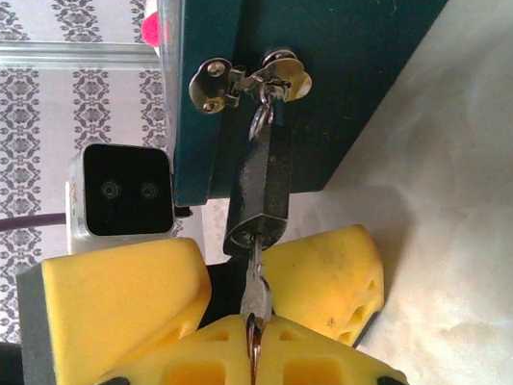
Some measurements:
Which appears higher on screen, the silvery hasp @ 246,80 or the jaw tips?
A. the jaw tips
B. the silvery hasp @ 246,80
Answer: B
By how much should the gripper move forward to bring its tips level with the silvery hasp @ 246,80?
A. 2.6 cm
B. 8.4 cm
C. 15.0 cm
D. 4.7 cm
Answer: D
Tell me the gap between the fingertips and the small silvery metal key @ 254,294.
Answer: 1.0 cm
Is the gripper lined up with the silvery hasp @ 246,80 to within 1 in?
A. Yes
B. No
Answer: B
